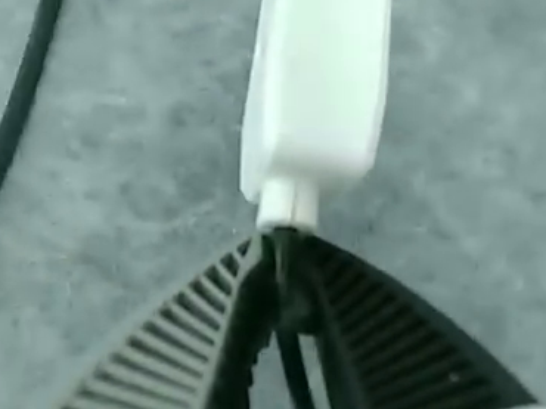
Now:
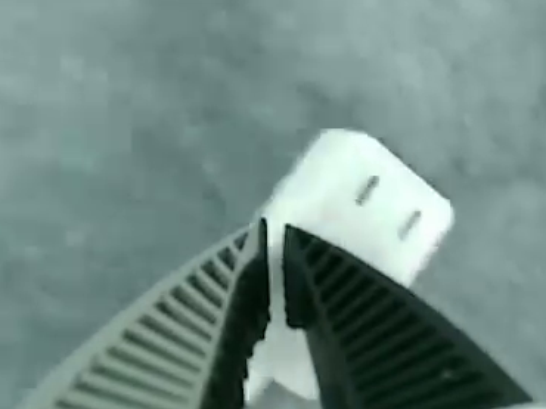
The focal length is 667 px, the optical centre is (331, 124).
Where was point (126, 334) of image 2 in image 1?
on the gripper
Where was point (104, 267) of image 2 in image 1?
hidden
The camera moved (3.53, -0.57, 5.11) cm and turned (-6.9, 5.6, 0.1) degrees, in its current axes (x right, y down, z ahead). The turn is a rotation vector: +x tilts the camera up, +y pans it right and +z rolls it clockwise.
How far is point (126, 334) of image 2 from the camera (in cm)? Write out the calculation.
Match in image 1: it moves with the camera, so can't triangulate
Estimated depth ≈ 9.3 cm
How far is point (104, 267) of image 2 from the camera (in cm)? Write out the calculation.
Match in image 1: hidden, so can't triangulate
Estimated depth ≈ 13.9 cm
